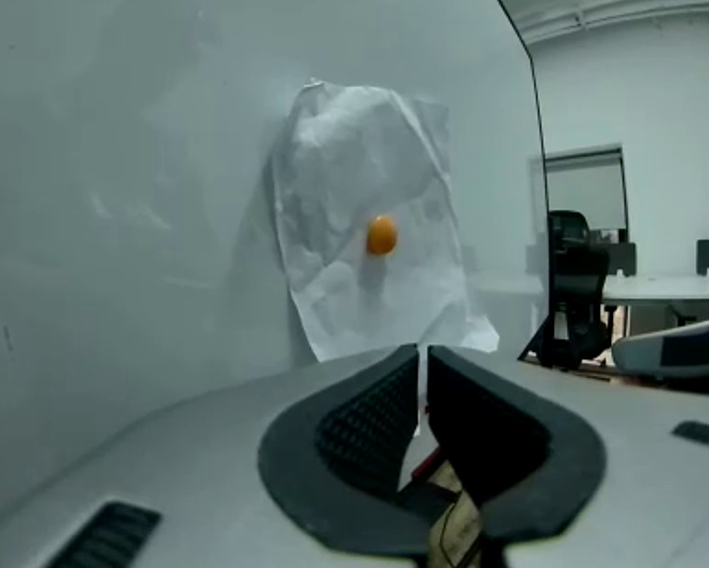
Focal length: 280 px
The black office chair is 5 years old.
Input: How far are the sheet at (365, 236) and the spot at pixel (667, 190) from each other, in m? A rough figure will do. Format: JSON
Output: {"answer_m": 2.45}
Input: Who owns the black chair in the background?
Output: The photo can't show who owns the chair.
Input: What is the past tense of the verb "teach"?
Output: Taught
Input: is the sheet at (365, 236) more distant from the lens than the spot at pixel (667, 190)
Format: JSON
Output: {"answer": false}
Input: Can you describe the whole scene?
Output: Most of the view is a pale, glossy surface with a wrinkled white sheet and a small orange object on it. The dark jaws of a gripper take up the bottom of the view. On the right, past the edge of the pale surface, there is a room with a black office chair, a white table and pale walls.
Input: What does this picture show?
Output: A dark gripper faces a crumpled white sheet with a small orange, rounded object in front of it, and an office-like room is visible at the right.
Input: Quick one: depth of the spot at pixel (227, 87), in m? A rough figure will do. Format: JSON
Output: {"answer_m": 0.13}
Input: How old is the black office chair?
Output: The black office chair is 5 years old.
